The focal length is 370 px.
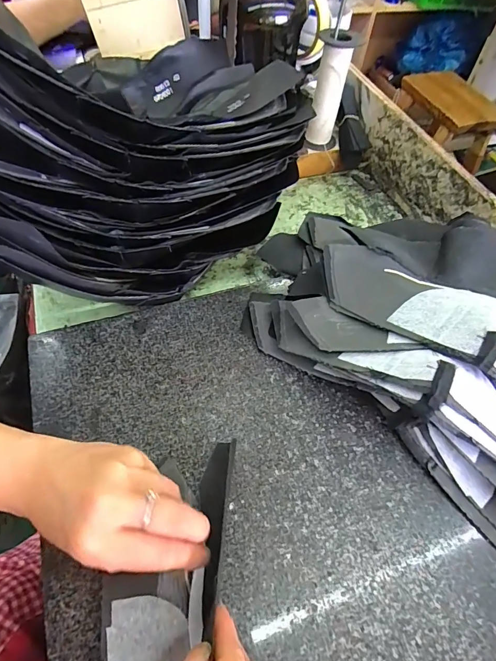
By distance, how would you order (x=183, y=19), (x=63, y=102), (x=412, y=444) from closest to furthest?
1. (x=63, y=102)
2. (x=412, y=444)
3. (x=183, y=19)

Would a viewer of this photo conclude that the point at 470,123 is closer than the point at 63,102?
No

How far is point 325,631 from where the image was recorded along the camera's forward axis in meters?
0.255

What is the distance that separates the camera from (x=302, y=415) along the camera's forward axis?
341mm

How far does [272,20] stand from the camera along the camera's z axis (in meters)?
0.515

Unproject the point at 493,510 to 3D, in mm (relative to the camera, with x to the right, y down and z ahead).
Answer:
(197, 145, 299)

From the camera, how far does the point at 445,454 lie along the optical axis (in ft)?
1.032

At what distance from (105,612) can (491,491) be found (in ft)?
0.986

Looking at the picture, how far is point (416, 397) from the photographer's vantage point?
0.296 meters

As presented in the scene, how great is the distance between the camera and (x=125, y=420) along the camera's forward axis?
1.079 ft

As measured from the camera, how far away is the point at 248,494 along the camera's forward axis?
301 millimetres

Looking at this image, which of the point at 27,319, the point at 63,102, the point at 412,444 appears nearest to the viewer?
the point at 63,102

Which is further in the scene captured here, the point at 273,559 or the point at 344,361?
the point at 344,361

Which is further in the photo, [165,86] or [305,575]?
[165,86]

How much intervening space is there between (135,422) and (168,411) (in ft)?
0.098

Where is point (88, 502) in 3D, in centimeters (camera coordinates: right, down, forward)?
(-8.9, 9.5, 20.6)

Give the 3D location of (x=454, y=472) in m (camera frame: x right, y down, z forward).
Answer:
(0.172, 0.119, 0.311)

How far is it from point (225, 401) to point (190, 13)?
62.8 centimetres

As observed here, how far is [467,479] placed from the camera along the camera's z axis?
0.310 m

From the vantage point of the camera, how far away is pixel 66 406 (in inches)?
13.13

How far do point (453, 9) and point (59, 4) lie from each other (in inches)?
76.57

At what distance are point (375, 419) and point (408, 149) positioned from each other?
1.329 feet

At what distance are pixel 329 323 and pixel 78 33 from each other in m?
0.805
